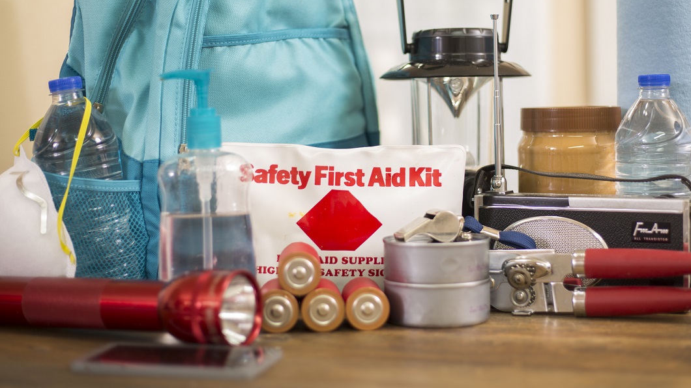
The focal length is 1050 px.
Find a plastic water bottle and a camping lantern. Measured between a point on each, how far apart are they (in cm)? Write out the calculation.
Plastic water bottle: pixel (89, 198), depth ~ 92.0 cm
Camping lantern: pixel (456, 71), depth ~ 97.8 cm
Gap across the image ~ 34.3 cm
Depth gap = 97.8 - 92.0 = 5.8 cm
Straight-line distance = sqrt(gap across the image**2 + depth gap**2) = sqrt(34.3**2 + 5.8**2) = 34.8 cm
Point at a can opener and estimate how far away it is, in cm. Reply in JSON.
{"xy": [568, 269], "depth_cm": 84.5}
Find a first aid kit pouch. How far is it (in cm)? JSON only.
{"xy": [345, 201], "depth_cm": 89.1}
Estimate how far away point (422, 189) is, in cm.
89.8
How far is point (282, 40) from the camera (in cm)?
103.3
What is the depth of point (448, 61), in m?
0.992
